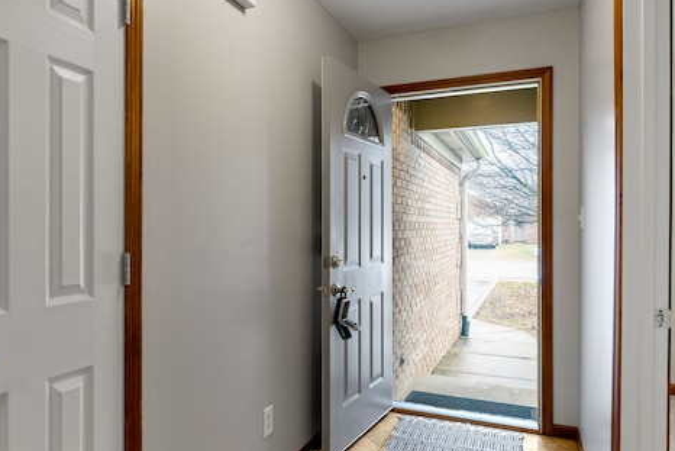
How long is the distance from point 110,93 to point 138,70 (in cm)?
14

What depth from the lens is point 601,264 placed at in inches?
79.6

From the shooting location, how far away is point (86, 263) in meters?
1.33

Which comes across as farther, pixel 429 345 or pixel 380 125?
pixel 429 345

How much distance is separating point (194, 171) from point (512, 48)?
2252 mm

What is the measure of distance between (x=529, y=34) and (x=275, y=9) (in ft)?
5.24

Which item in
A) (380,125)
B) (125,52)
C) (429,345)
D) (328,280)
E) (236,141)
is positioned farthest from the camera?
(429,345)

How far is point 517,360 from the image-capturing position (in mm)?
5907

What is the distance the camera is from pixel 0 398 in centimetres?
107

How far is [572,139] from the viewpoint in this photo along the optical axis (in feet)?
10.2

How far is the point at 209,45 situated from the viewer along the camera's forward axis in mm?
1918

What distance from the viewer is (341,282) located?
269 centimetres

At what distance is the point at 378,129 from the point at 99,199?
213 cm

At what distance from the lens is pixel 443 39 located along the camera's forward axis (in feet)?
11.0

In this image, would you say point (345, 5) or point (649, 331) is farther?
point (345, 5)

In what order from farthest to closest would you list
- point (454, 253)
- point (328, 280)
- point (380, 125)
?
1. point (454, 253)
2. point (380, 125)
3. point (328, 280)

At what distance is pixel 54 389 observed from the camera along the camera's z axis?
121 cm

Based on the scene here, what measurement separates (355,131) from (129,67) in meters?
1.65

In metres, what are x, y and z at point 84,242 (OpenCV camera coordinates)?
(-0.68, 0.05, 1.32)

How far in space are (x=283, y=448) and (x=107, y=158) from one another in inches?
65.5

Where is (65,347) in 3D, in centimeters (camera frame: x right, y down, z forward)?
(-70, 31, 125)

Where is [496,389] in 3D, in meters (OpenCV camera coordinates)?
(1.35, 1.41, 4.52)

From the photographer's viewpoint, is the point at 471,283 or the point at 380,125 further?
the point at 471,283
